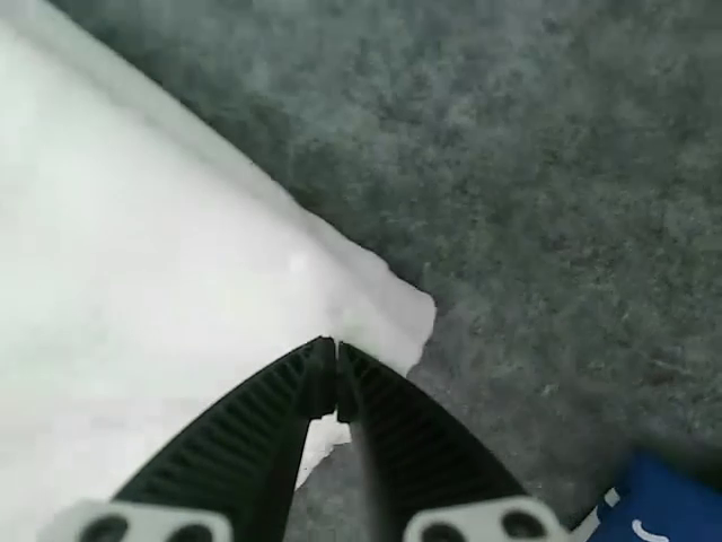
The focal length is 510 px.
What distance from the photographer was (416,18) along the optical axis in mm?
129

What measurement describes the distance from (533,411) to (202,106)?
0.135m

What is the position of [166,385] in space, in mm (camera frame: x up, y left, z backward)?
(-33, 60, -148)

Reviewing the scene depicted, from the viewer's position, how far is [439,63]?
0.433 ft

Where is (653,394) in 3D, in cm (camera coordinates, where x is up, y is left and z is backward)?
(-3.9, -9.0, -16.4)

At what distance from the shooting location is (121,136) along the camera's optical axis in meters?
0.123

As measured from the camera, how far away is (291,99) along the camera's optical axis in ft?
0.440

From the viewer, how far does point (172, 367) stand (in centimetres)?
14.5

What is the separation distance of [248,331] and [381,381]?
4.5 cm

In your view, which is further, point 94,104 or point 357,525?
point 357,525

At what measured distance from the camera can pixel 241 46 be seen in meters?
0.130

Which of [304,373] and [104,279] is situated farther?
[104,279]

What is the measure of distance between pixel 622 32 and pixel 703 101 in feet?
0.097

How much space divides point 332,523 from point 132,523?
0.411 feet

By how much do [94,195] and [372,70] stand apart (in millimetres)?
77

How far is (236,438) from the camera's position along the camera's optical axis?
9.4 cm

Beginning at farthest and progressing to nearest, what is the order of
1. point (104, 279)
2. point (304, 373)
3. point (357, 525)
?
point (357, 525) > point (104, 279) > point (304, 373)

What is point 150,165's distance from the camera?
0.410ft

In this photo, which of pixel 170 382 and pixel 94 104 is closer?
pixel 94 104

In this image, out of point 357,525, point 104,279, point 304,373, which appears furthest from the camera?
point 357,525

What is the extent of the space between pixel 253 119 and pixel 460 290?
0.249ft

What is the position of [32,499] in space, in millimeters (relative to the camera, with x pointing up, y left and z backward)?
(-72, 108, -161)

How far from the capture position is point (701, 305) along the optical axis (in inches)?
6.05
